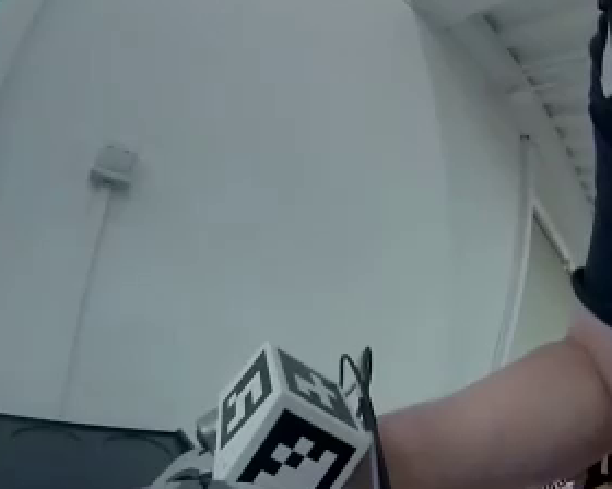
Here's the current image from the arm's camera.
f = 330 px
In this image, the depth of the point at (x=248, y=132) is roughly 84.6 cm.
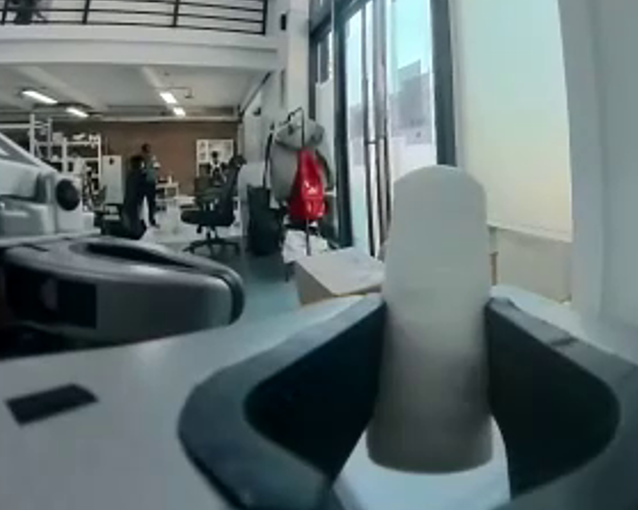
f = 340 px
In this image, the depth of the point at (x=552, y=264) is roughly 135.1 cm.
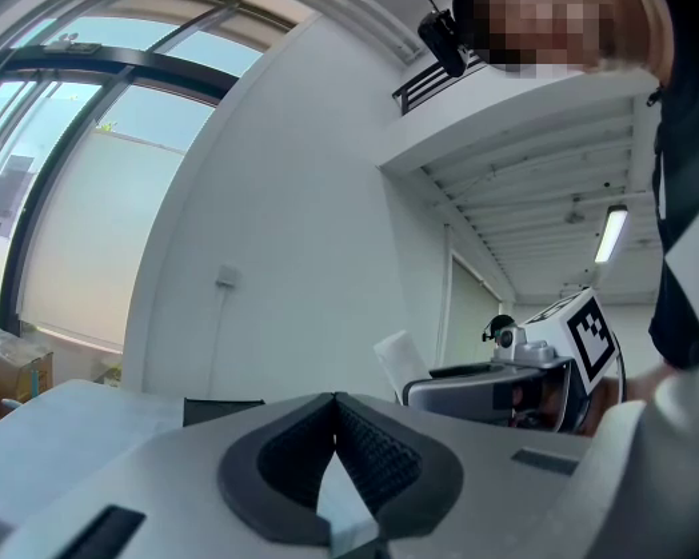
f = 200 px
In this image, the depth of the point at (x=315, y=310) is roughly 109.8 cm.
